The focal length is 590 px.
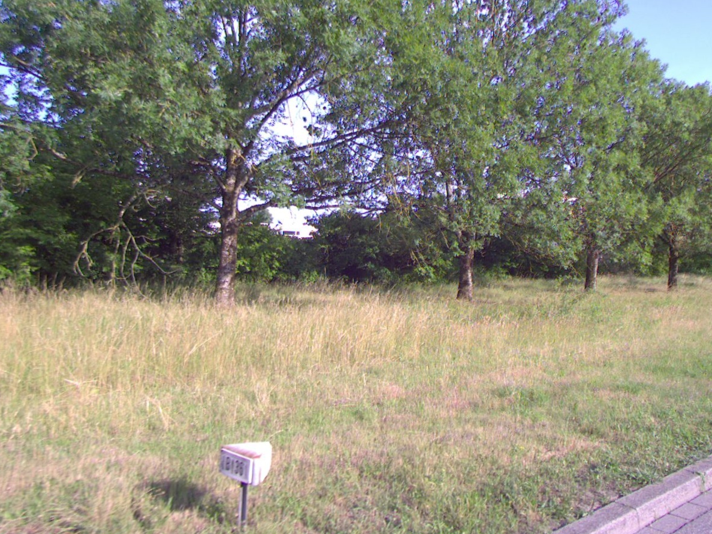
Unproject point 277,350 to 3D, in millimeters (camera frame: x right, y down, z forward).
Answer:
(-1150, 1172, 8677)

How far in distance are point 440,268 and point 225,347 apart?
22.9 metres

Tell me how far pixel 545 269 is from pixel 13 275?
3345cm

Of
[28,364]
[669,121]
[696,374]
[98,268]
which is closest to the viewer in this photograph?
[28,364]

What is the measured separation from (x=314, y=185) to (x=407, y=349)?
6.34 m

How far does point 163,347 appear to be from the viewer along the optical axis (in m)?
8.24

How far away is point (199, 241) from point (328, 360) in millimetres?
18853

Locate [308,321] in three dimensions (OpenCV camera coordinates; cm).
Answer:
(-77, 86, 969)

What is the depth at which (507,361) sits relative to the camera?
9.08 metres

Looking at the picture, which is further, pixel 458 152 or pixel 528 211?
pixel 528 211

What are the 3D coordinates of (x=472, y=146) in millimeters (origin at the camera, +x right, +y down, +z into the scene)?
(2615, -2611, 13349)

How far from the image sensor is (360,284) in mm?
26138

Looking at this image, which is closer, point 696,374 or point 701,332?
point 696,374

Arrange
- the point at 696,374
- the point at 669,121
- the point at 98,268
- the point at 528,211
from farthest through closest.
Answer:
the point at 669,121, the point at 98,268, the point at 528,211, the point at 696,374

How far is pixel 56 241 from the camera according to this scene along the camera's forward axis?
17.4 m

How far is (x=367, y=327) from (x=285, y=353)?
69.6 inches

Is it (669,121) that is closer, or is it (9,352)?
(9,352)

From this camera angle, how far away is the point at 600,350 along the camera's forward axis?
10608mm

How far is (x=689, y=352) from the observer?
10.9 metres

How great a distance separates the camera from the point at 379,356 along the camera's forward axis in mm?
9464

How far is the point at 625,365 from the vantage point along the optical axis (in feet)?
29.9

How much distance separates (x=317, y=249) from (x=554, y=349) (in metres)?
17.4

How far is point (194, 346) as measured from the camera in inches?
314
